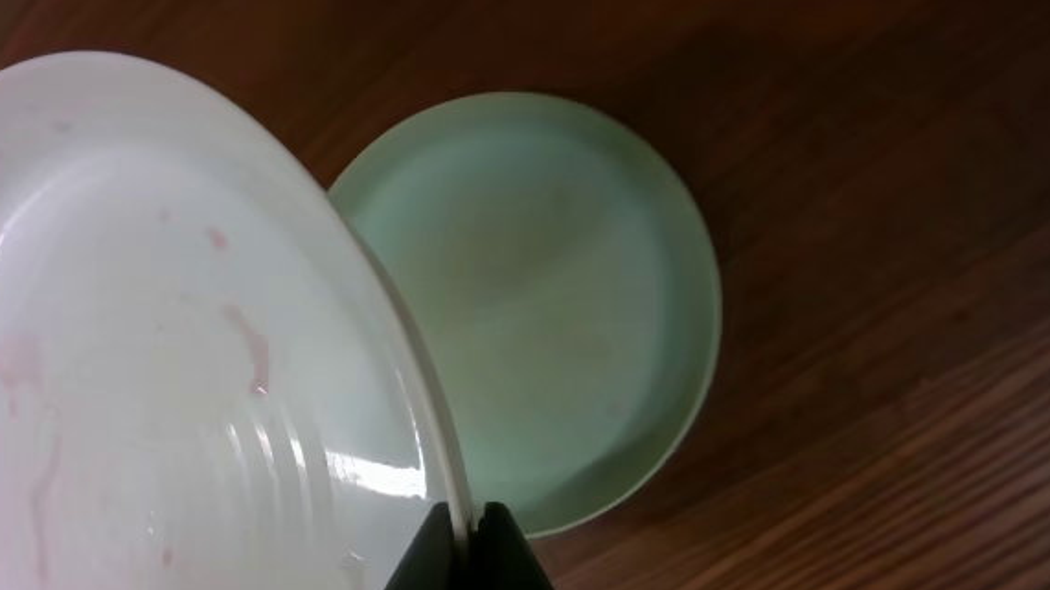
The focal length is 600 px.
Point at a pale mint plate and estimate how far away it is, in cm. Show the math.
Position in the image: (521, 212)
Endpoints: (464, 100), (645, 478)
Apparent size = sqrt((645 - 464)**2 + (478 - 100)**2) = 419 px
True size ~ 17.2 cm
Distance = focal length * true size / apparent size = 600 * 17.2 / 419 = 24.6 cm
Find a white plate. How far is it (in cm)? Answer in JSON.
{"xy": [173, 462], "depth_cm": 12.6}
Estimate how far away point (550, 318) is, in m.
0.250
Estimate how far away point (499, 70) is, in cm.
27.5
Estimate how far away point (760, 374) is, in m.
0.225
